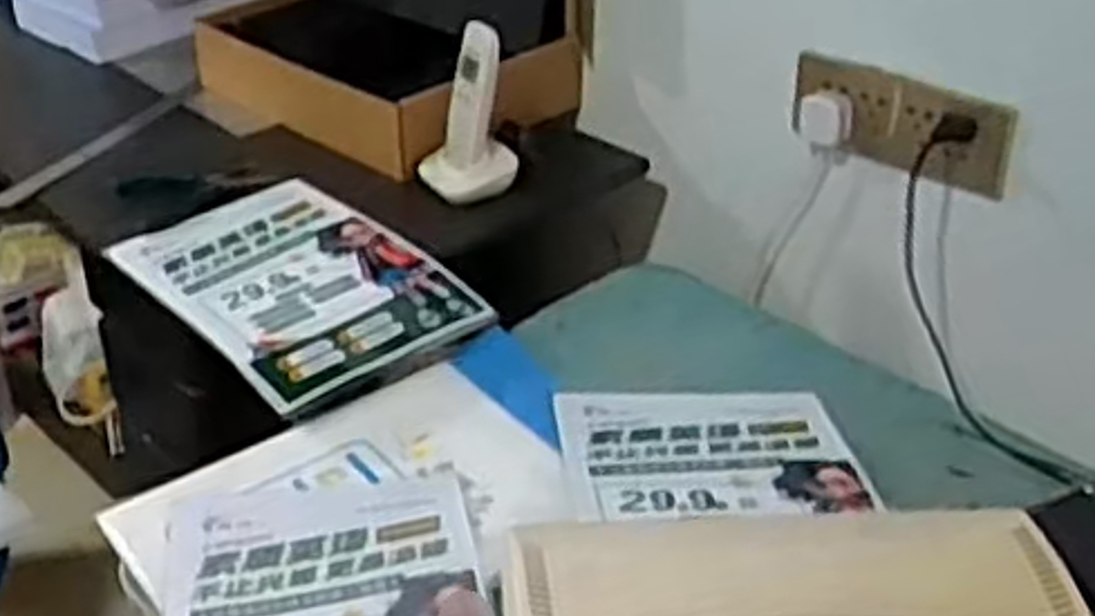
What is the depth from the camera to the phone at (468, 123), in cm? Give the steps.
Edge pixels: (497, 31), (440, 198)
Actual span across the line of sight ≈ 16.8 cm
Span in pixels = √((497 - 440)² + (198 - 31)²) = 176 px
Focal length ≈ 1300 px
Distance = focal length · actual span / span in pixels = 1300 · 16.8 / 176 = 124.1 cm
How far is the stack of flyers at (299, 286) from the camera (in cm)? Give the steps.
Edge pixels: (103, 252), (495, 323)
Actual span across the line of sight ≈ 35.2 cm
Span in pixels = √((495 - 103)² + (323 - 252)²) = 398 px
Distance = focal length · actual span / span in pixels = 1300 · 35.2 / 398 = 115.0 cm
